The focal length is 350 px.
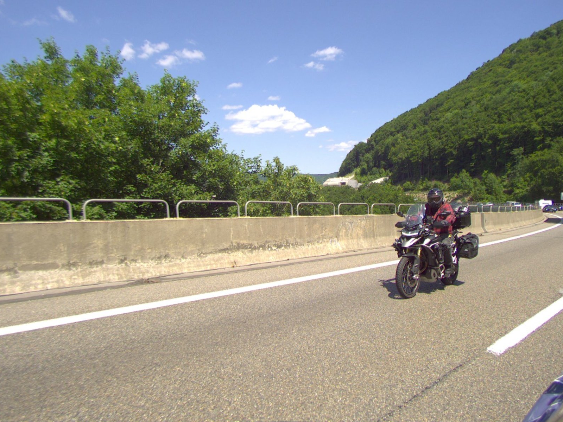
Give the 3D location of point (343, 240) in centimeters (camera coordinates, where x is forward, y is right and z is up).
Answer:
(1145, 205, -93)

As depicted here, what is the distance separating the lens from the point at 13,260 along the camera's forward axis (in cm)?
596

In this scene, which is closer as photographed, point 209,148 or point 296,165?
point 209,148

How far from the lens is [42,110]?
1058 centimetres

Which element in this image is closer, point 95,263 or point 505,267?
point 95,263

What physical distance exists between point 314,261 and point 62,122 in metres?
7.95

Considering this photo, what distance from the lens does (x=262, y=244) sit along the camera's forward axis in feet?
30.5

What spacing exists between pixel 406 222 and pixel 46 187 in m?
10.0

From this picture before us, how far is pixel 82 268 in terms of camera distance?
6582mm

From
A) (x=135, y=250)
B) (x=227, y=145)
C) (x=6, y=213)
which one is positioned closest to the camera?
(x=135, y=250)

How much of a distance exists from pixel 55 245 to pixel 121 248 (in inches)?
44.2

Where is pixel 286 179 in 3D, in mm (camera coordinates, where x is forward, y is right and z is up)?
(19038, 291, 1631)

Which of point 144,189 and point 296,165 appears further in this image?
point 296,165

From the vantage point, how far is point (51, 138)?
11.4 m

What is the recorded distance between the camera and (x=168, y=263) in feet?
24.9

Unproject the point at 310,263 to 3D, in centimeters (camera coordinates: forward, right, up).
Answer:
(900, 74, -131)

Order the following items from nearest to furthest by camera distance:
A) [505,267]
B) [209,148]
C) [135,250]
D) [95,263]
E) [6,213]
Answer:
[95,263] → [135,250] → [505,267] → [6,213] → [209,148]

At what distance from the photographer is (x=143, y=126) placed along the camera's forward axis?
13.4 meters

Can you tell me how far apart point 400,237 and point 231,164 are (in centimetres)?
1094

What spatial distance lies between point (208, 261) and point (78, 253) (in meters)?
2.65

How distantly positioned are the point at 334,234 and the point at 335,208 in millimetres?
862

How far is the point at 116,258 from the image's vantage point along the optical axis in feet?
22.9

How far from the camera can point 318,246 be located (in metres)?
10.6
